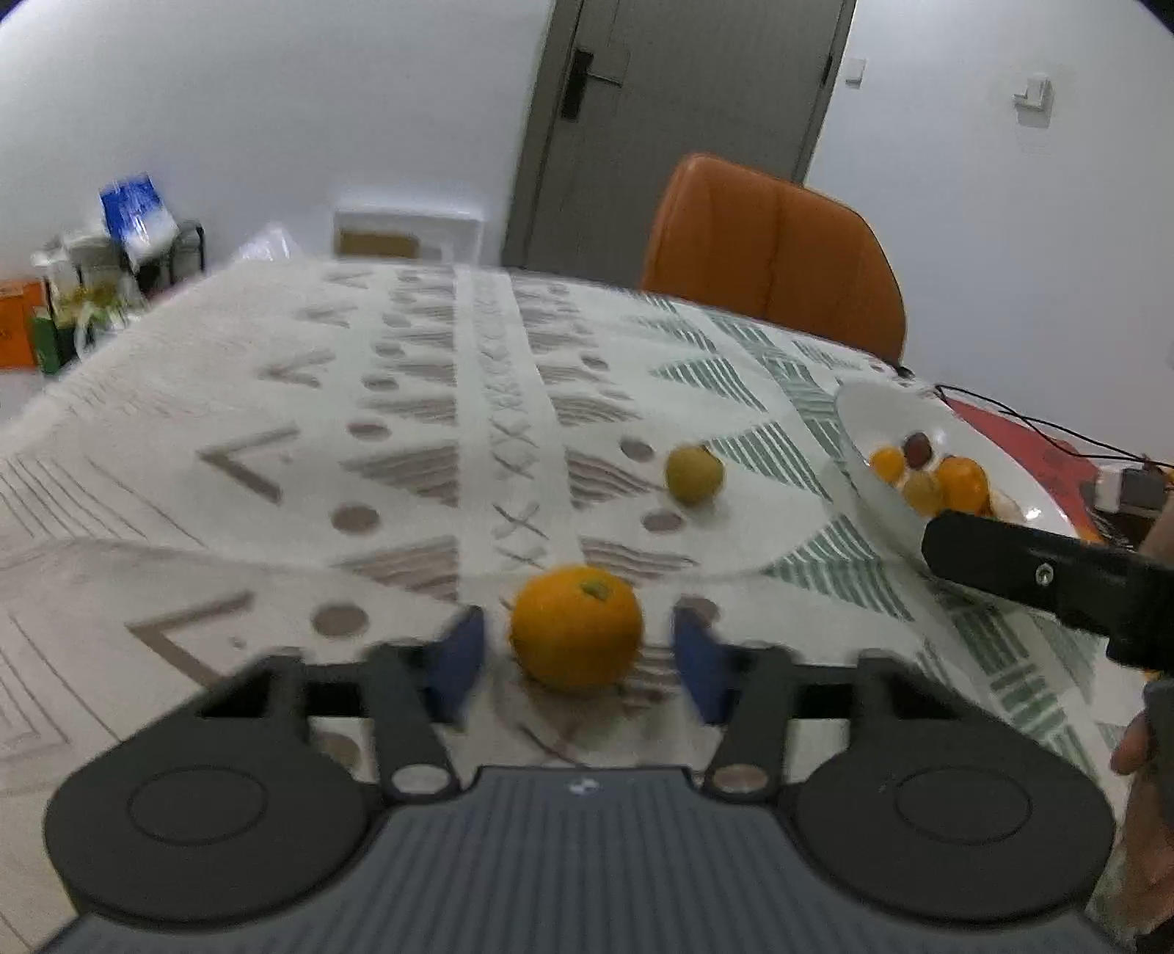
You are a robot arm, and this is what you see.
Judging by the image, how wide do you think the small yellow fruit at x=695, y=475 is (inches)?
The small yellow fruit at x=695, y=475 has a width of 1.0 in.
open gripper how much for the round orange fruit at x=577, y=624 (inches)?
The breadth of the round orange fruit at x=577, y=624 is about 1.4 in.
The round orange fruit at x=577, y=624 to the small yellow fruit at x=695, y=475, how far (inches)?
The real-world distance between the round orange fruit at x=577, y=624 and the small yellow fruit at x=695, y=475 is approximately 4.5 in.
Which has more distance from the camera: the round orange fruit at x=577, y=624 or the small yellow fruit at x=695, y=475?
Depth comparison of the small yellow fruit at x=695, y=475 and the round orange fruit at x=577, y=624: the farther is the small yellow fruit.
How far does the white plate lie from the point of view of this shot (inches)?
In camera coordinates, the white plate has a depth of 12.5 in.
